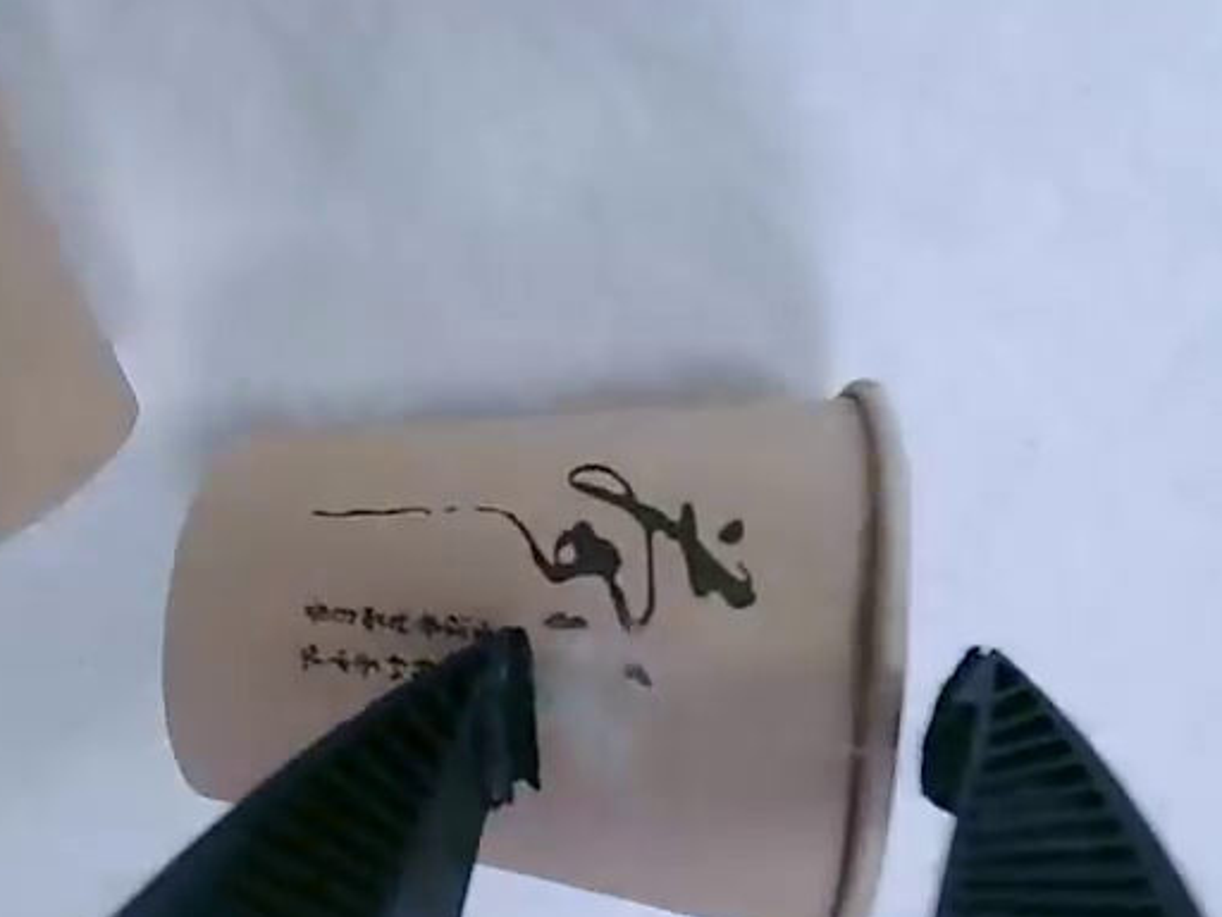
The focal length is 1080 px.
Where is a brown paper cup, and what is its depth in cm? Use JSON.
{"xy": [695, 564], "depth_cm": 13.2}
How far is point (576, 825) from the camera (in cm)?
13.8
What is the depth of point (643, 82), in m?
0.15
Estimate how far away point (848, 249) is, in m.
0.16
